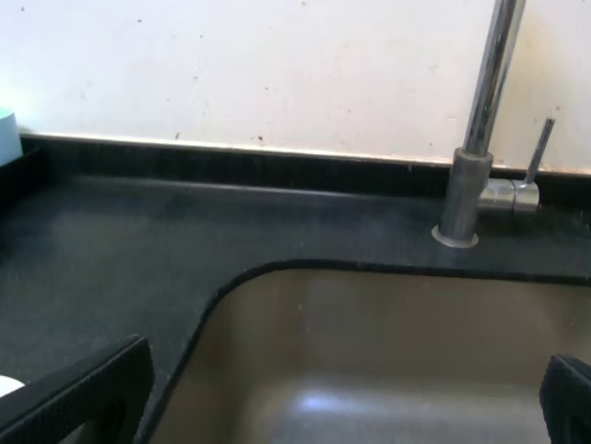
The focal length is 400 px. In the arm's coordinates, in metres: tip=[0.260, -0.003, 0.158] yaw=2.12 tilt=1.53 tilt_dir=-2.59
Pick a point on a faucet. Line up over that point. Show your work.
Faucet: at (484, 125)
Where the gripper would land: below the image
Gap right in the image: about 0.120 m
Gap up in the image: about 0.298 m
Image right, in the arm's axes = (cos(yaw), sin(yaw)) = (cos(2.12), sin(2.12)) = (-0.522, 0.853)
Image up, in the arm's axes = (-sin(yaw), cos(yaw)) = (-0.853, -0.522)
Move = gap right * image right + gap up * image up = 0.120 * (-0.522, 0.853) + 0.298 * (-0.853, -0.522) = (-0.317, -0.053) m
New position = tip + move = (0.260, -0.003) + (-0.317, -0.053) = (-0.057, -0.056) m
Distance to move = sqrt((-0.317)^2 + (-0.053)^2) = 0.321 m
Lined up to begin with (within 0.02 m)? 0.321 >= 0.02, so no
